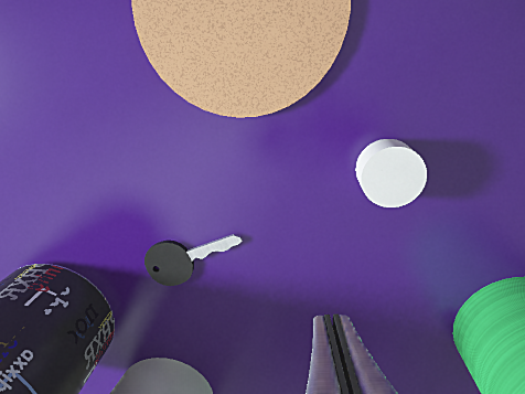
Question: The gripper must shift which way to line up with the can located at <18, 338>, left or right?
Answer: left

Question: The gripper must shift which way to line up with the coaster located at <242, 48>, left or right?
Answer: left

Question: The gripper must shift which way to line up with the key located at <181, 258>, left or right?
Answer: left

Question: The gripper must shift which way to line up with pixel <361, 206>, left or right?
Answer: right

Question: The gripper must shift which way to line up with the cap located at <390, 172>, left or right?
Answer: right

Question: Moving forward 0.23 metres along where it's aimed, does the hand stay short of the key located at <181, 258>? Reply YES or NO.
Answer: NO.

